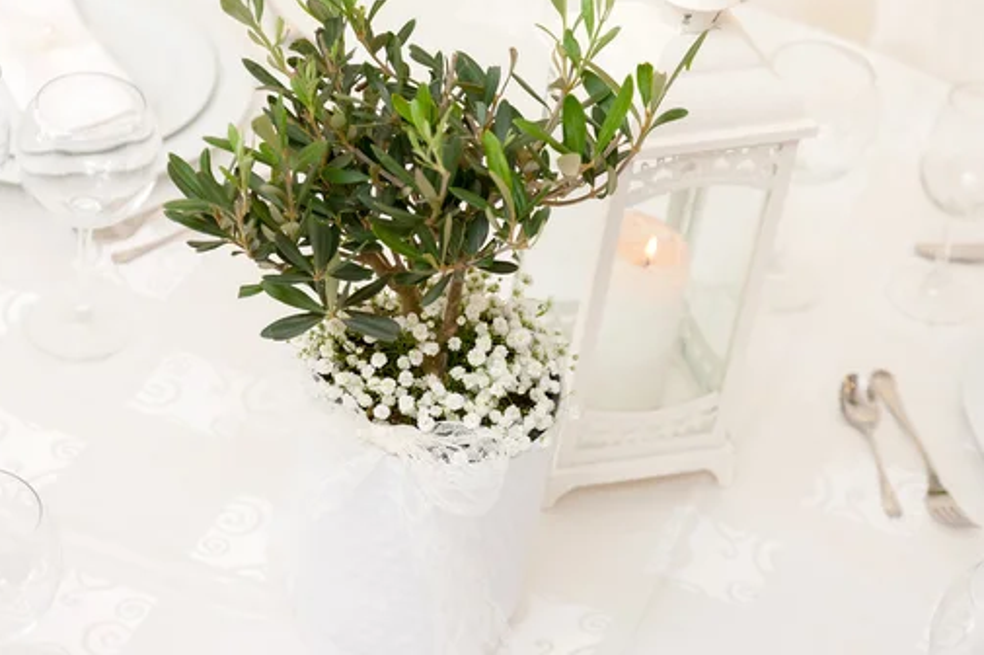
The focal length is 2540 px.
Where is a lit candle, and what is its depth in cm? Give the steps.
Location: (640, 316)
Edges: (624, 410), (657, 219)
Size in the image = √((657 - 624)² + (410 - 219)²) = 194 px
Real size ≈ 12.2 cm
Distance from the camera = focal length · real size / size in the image = 2540 · 12.2 / 194 = 159.7 cm
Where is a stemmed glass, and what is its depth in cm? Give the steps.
Location: (86, 193)
Edges: (76, 359), (94, 73)
Size in the image = √((94 - 76)² + (359 - 73)²) = 287 px
Real size ≈ 18.9 cm
Distance from the camera = focal length · real size / size in the image = 2540 · 18.9 / 287 = 167.3 cm
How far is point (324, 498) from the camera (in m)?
1.471
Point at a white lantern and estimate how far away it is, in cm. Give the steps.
Location: (669, 260)
Edges: (622, 478), (727, 14)
Size in the image = √((727 - 622)² + (478 - 14)²) = 476 px
Real size ≈ 30.0 cm
Distance from the camera = focal length · real size / size in the image = 2540 · 30.0 / 476 = 160.1 cm
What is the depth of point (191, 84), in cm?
186.3
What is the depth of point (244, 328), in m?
1.755
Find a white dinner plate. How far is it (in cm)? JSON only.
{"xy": [113, 12], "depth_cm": 195.0}
